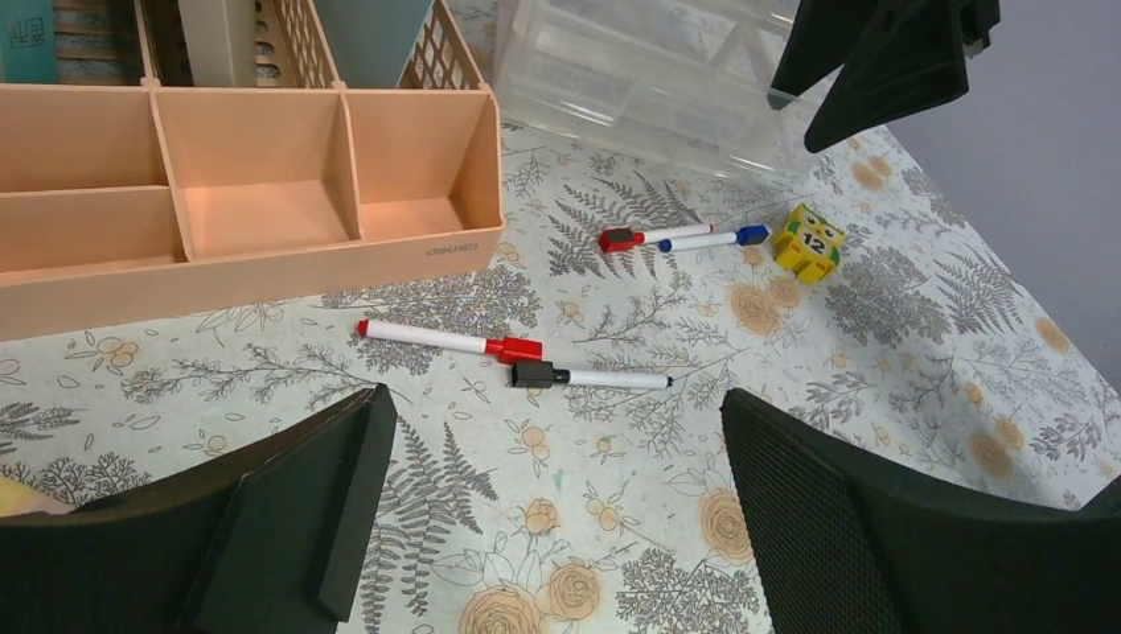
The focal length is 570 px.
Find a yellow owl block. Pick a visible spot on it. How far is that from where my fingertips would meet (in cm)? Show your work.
Where the fingertips would meet: pixel (554, 394), depth ≈ 14.9 cm
Yellow owl block: pixel (807, 241), depth ≈ 47.5 cm
Forward = object depth − fingertip depth = 47.5 − 14.9 = 32.6 cm
Right of the fingertips ≈ 20.7 cm
Down from the fingertips ≈ -8.8 cm
Distance = √(forward² + right² + down²) = √(32.6² + 20.7² + (-8.8)²) = 39.6 cm
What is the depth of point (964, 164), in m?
0.67
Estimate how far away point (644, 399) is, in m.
0.36
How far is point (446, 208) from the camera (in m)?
0.38
